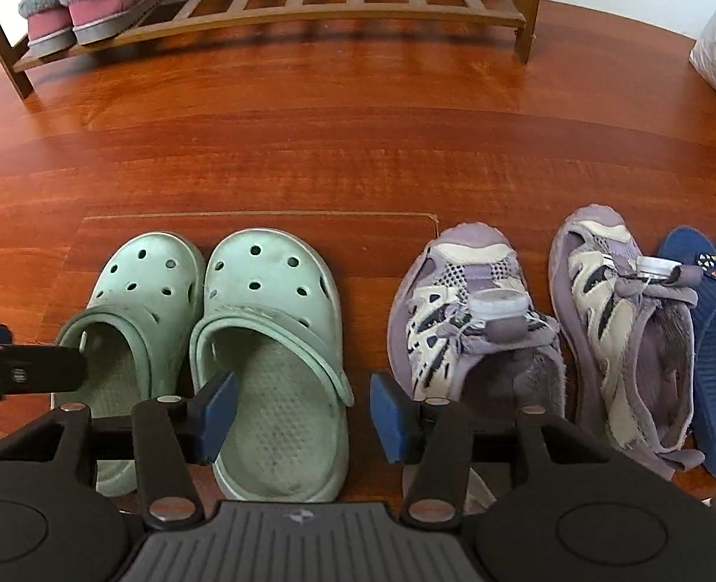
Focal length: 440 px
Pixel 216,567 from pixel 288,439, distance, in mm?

183 millimetres

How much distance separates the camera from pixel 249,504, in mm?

Depth: 57 millimetres.

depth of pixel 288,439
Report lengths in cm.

About 22.1 centimetres.

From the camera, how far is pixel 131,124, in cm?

It's roughly 39.5 centimetres from the lens.

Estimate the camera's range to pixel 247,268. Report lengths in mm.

About 249 millimetres from the camera.

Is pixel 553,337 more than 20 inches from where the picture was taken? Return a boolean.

false

